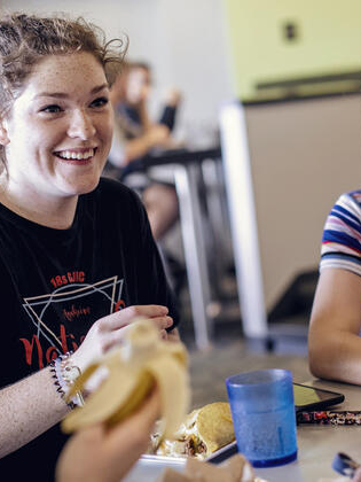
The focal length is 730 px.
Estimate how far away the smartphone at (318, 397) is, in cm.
99.6
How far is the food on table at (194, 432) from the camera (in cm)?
90.6
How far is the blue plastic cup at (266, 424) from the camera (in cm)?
82.7
